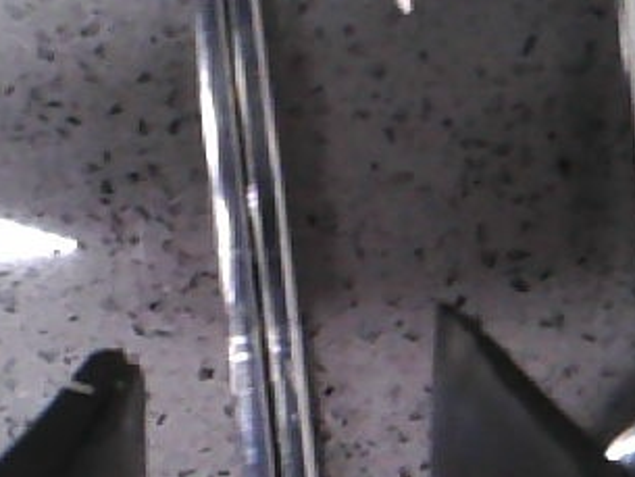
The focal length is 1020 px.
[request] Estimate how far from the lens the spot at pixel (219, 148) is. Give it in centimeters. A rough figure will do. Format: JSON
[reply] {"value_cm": 16}
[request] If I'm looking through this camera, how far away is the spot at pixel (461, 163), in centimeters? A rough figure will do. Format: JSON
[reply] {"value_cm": 16}
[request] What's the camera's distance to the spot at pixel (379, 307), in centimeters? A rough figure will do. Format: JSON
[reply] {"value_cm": 17}
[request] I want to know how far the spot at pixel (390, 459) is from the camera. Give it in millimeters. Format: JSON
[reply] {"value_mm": 178}
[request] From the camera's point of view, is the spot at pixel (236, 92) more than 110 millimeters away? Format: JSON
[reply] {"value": true}
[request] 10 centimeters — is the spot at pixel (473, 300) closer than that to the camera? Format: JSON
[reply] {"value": false}
